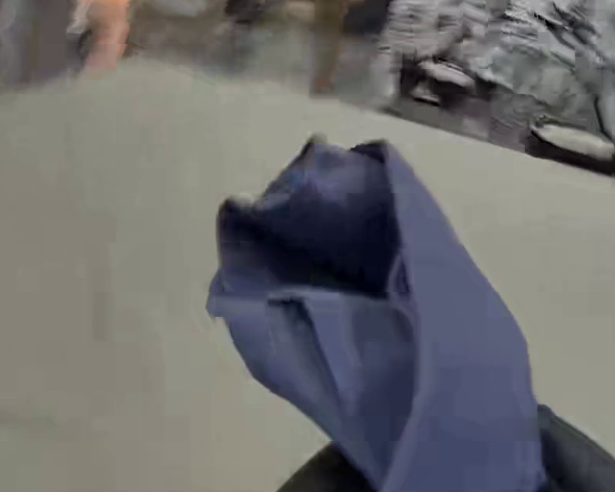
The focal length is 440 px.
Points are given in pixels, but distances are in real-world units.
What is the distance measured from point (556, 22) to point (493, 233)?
2.230 metres

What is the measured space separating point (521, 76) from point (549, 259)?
13.223ft

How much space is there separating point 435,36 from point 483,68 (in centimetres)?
129.1

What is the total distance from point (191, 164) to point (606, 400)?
569 millimetres

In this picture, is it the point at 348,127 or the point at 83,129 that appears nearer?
the point at 83,129

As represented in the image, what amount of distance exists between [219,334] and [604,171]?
8.461 feet

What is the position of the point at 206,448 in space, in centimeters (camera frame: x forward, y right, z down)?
(25.8, -6.9, 12.2)

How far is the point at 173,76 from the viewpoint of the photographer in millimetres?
1040

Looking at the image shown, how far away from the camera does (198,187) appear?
553mm

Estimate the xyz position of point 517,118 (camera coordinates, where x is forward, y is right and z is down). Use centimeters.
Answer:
(383.2, 201.4, -126.3)

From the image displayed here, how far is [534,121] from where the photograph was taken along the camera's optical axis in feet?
8.038

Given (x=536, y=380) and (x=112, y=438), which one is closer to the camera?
(x=112, y=438)

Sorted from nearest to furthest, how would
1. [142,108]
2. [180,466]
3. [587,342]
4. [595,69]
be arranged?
[180,466]
[587,342]
[142,108]
[595,69]

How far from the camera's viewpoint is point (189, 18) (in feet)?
8.713

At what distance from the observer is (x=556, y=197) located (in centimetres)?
75.8

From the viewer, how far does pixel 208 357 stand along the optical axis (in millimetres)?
322

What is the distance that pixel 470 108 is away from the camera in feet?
12.516

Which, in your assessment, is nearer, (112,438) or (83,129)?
(112,438)

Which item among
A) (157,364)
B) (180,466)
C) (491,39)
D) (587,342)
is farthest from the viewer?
(491,39)

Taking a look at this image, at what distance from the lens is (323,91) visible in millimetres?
1799

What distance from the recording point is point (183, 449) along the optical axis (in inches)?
10.06

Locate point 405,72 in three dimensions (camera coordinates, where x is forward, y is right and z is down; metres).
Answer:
(3.459, 0.772, -1.465)

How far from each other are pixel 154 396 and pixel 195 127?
558mm
